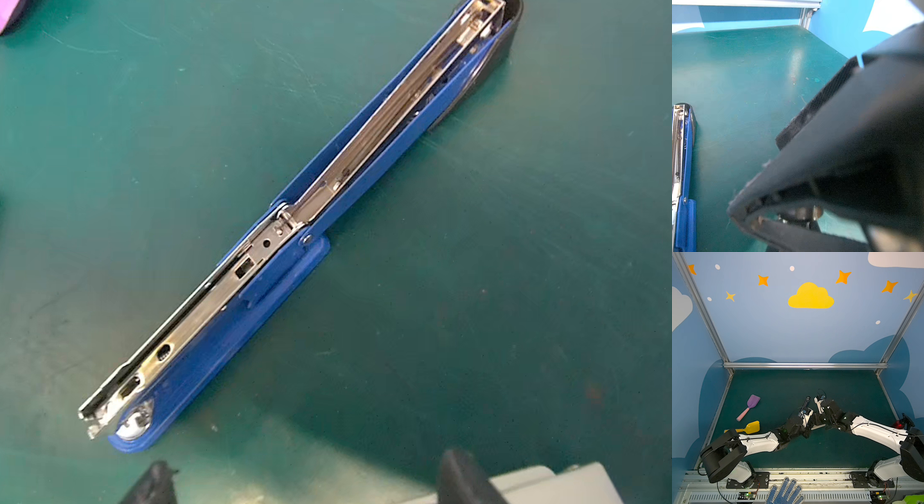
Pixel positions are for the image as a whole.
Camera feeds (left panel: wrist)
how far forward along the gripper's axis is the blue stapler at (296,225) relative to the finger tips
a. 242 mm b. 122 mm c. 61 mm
b
